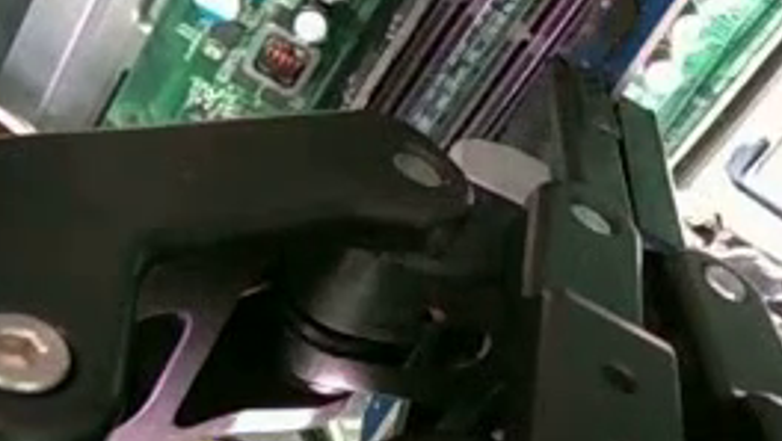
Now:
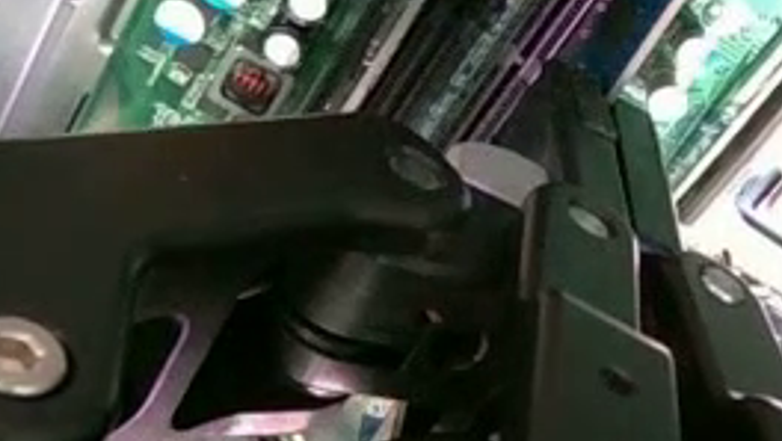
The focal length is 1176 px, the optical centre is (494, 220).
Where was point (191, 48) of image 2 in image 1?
[225, 26]
